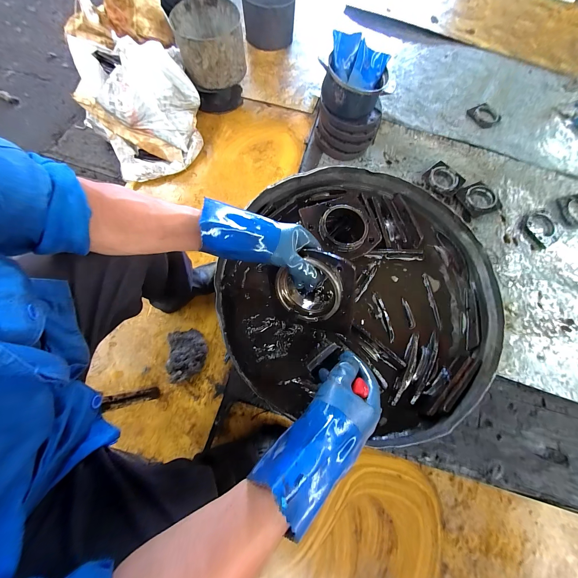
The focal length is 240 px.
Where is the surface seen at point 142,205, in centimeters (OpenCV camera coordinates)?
(-20.7, -11.7, 34.4)

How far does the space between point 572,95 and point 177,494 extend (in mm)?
2353

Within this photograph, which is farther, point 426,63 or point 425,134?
point 426,63

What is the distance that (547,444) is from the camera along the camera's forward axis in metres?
0.757

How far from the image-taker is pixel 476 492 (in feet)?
2.438

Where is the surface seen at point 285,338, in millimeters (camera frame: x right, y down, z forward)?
(-8, 101, 499)

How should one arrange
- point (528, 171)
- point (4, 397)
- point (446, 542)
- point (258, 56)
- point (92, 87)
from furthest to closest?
point (258, 56) → point (528, 171) → point (92, 87) → point (446, 542) → point (4, 397)

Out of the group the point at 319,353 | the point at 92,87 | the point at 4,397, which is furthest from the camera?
the point at 92,87

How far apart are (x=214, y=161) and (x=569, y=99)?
74.73 inches

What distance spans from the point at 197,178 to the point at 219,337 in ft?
2.472

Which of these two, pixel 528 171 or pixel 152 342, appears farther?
pixel 528 171

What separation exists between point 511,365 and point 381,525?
25.89 inches

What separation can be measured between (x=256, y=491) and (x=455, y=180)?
4.306ft

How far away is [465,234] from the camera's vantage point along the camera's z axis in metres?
0.548

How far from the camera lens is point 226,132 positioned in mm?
1156

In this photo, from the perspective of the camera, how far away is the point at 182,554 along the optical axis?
0.736 feet

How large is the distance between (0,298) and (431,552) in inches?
44.46

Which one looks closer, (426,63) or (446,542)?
(446,542)

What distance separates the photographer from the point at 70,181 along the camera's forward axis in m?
0.298

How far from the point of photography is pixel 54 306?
1.254ft

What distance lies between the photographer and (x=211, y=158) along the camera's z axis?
114.1 centimetres

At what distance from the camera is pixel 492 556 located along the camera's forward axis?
0.704m

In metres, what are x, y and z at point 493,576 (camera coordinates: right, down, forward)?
(0.571, 0.804, 0.683)
